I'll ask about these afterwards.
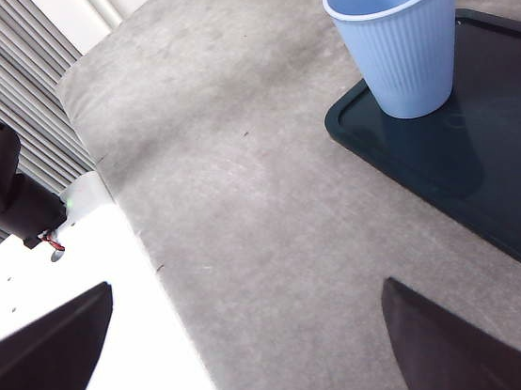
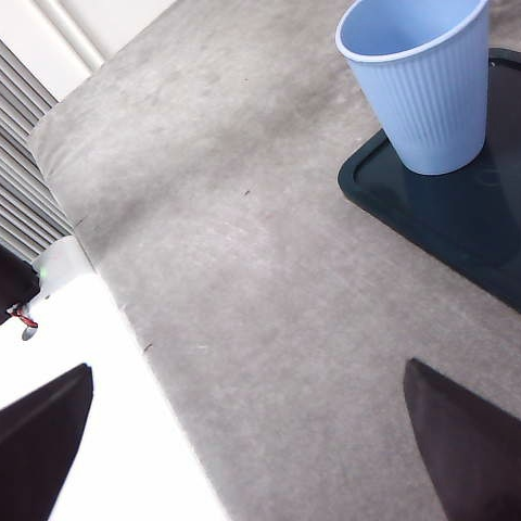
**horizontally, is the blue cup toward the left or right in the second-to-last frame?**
right

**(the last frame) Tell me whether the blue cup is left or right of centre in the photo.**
right

